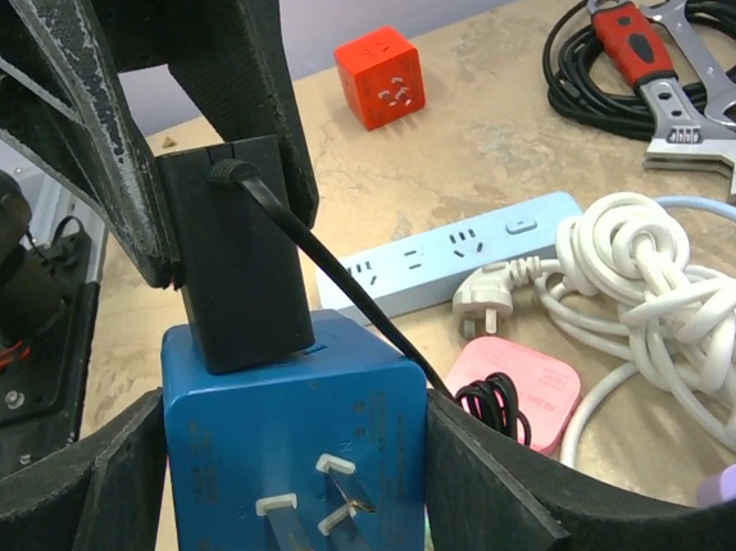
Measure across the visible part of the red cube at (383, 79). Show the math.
Actual size ≈ 8.1 cm
Opposite edges: (364, 35), (400, 118)
Size in the image = √((400 − 364)² + (118 − 35)²) = 90 px
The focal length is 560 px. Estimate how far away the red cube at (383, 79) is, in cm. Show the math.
Depth = focal length × actual size ÷ size in the image = 560 × 8.1 ÷ 90 = 50.4 cm
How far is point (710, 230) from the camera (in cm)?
34.0
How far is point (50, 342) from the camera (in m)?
0.442
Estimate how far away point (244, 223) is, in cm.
11.7
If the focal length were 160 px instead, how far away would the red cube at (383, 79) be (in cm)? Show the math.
Depth = focal length × actual size ÷ size in the image = 160 × 8.1 ÷ 90 = 14.4 cm
